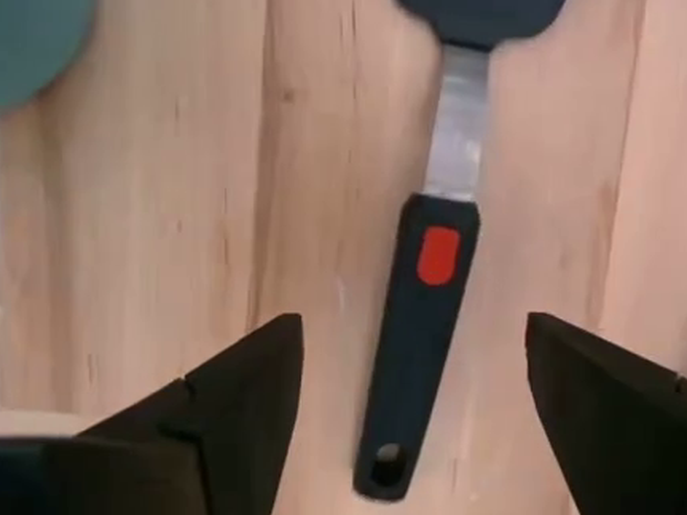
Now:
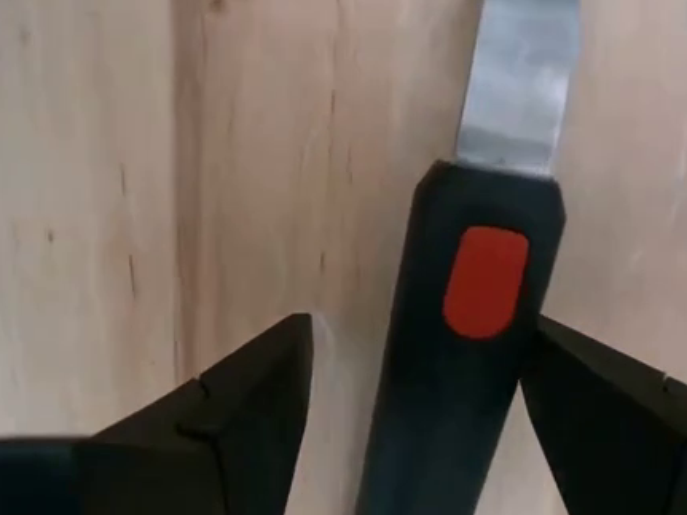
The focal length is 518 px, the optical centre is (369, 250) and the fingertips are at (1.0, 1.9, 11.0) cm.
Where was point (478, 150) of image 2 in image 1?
[435, 186]
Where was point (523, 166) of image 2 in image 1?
[458, 195]
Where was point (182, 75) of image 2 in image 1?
[265, 136]
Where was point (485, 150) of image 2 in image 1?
[438, 186]
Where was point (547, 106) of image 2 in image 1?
[469, 163]
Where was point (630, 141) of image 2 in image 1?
[519, 179]
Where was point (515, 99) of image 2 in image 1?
[452, 160]
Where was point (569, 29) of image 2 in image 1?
[482, 120]
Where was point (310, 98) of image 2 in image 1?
[336, 154]
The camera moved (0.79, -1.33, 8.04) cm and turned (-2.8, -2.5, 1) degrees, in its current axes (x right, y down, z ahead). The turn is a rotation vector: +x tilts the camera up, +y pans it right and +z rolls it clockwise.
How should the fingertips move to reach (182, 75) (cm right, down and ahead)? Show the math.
In image 1: (265, 136)
Lens distortion: small
With the camera's turn undone = (265, 136) rotated by (2.8, 2.5, -1) degrees = (285, 112)
Parallax in x = 285 - 182 = 103 px
Pixels from centre = 285 - 369 = -84 px
Depth = (focal length · move right - pixels from centre · move ahead) / parallax = (518 · 0.79 - (-84) · 8.04) / 103 = (409.22 - (-675.36)) / 103 = 1084.58 / 103 = 10.5 cm
Right of the camera = (x - centre x) · depth / focal length = (182 - 369) · 10.5 / 518 = -3.8 cm
Down from the camera = (y - centre y) · depth / focal length = (75 - 250) · 10.5 / 518 = -3.5 cm
Offset = (right, down, depth) - fingertips = (-3.8, -3.5, 10.5) - (1.0, 1.9, 11.0) = (-4.8, -5.4, -0.5) cm
If I closed now, would that point be between the fingertips? no
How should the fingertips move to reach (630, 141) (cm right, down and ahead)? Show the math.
In image 1: (519, 179)
Lens distortion: small
With the camera's turn undone = (519, 179) rotated by (2.8, 2.5, -1) degrees = (544, 149)
Parallax in x = 544 - 630 = -86 px
Pixels from centre = 544 - 369 = 175 px
Depth = (focal length · move right - pixels from centre · move ahead) / parallax = (518 · 0.79 - 175 · 8.04) / (-86) = (409.22 - 1407) / (-86) = -997.78 / (-86) = 11.6 cm
Right of the camera = (x - centre x) · depth / focal length = (630 - 369) · 11.6 / 518 = 5.8 cm
Down from the camera = (y - centre y) · depth / focal length = (141 - 250) · 11.6 / 518 = -2.4 cm
Offset = (right, down, depth) - fingertips = (5.8, -2.4, 11.6) - (1.0, 1.9, 11.0) = (4.8, -4.3, 0.6) cm
If I closed now, would that point be between the fingertips? no
